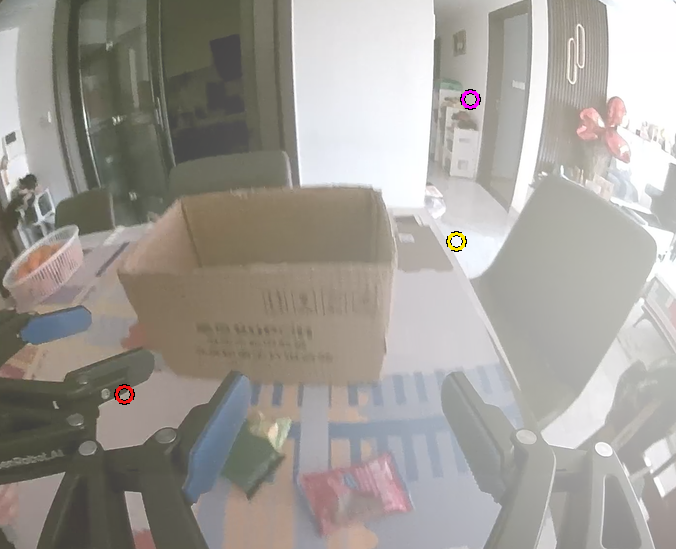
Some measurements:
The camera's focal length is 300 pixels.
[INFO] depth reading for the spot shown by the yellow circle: 79.6 in
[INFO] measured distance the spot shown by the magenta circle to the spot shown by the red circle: 156.5 in
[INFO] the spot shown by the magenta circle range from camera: 115.9 in
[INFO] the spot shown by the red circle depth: 10.5 in
